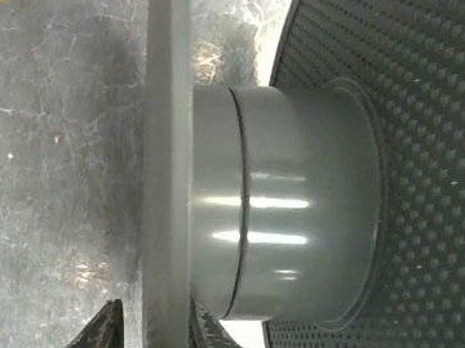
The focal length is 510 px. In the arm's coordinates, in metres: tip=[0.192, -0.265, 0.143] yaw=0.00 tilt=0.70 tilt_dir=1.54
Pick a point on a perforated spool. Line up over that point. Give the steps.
Perforated spool: pixel (429, 22)
Spot straight below the gripper: (152, 316)
Gap right in the image ≈ 0.066 m
Gap up in the image ≈ 0.077 m
Image right, in the arm's axes = (cos(yaw), sin(yaw)) = (cos(0.00), sin(0.00)) = (1.000, 0.000)
Image up, in the arm's axes = (-sin(yaw), cos(yaw)) = (0.000, 1.000)
Move = gap right × image right + gap up × image up = 0.066 × (1.000, 0.000) + 0.077 × (0.000, 1.000) = (0.066, 0.077) m
New position = tip + move = (0.192, -0.265) + (0.066, 0.077) = (0.258, -0.188) m
Distance to move = √(0.066² + 0.077²) = 0.101 m
Lined up already (within 0.02 m)? 0.101 ≥ 0.02, so no
